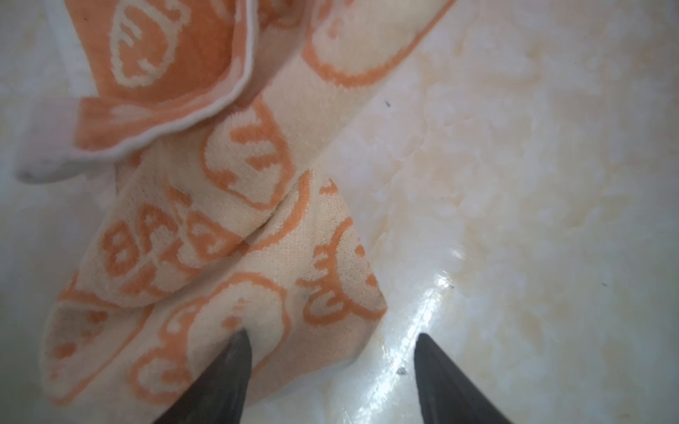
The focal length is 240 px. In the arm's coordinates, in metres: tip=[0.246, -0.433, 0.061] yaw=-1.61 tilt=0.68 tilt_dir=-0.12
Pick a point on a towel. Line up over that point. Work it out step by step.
Towel: pixel (182, 270)
Going straight down, the gripper lands at: (325, 331)
Gap right in the image: about -0.062 m
Gap up in the image: about 0.029 m
Image right, in the arm's axes = (cos(yaw), sin(yaw)) = (cos(-1.61), sin(-1.61)) = (-0.039, -0.999)
Image up, in the arm's axes = (-sin(yaw), cos(yaw)) = (0.999, -0.039)
Move = gap right * image right + gap up * image up = -0.062 * (-0.039, -0.999) + 0.029 * (0.999, -0.039) = (0.031, 0.061) m
Goal = tip + move = (0.246, -0.433) + (0.031, 0.061) = (0.277, -0.372) m
Distance to move = sqrt(0.031^2 + 0.061^2) = 0.068 m
Lined up before moving (within 0.02 m)? 0.068 >= 0.02, so no
